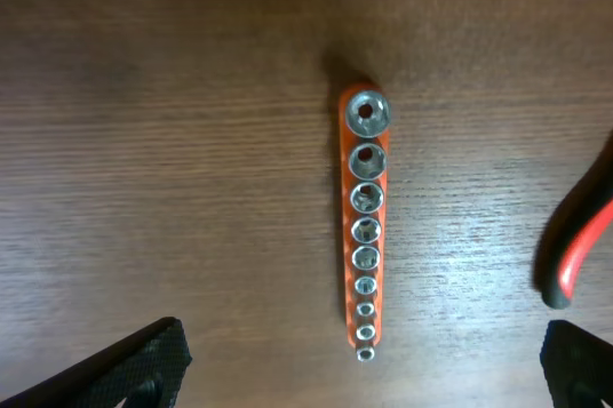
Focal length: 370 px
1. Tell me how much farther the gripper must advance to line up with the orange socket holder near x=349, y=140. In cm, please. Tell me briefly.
The axial distance from the jaws to the orange socket holder near x=349, y=140 is 6.0 cm.
